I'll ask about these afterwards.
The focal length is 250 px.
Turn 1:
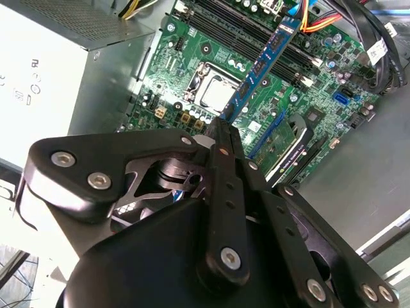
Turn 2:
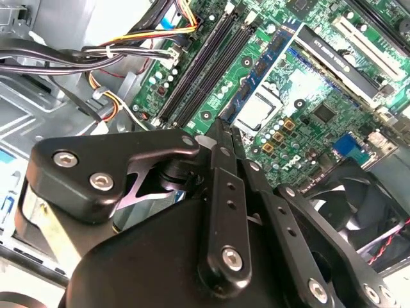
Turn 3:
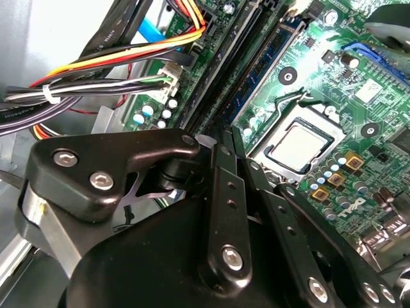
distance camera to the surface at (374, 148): 188 millimetres.
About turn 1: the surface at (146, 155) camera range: 98 millimetres.
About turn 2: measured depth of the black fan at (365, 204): 213 millimetres.
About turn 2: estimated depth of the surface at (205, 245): 67 millimetres.
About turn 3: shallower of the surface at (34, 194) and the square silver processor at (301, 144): The surface at (34, 194).
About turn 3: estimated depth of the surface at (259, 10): 137 millimetres.
